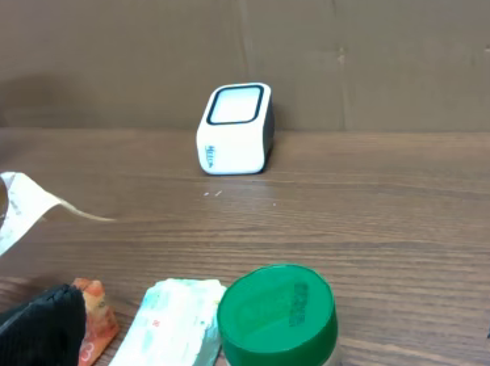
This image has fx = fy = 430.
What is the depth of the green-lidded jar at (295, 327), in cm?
23.0
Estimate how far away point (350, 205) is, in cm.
46.5
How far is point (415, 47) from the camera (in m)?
0.566
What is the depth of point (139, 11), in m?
0.689
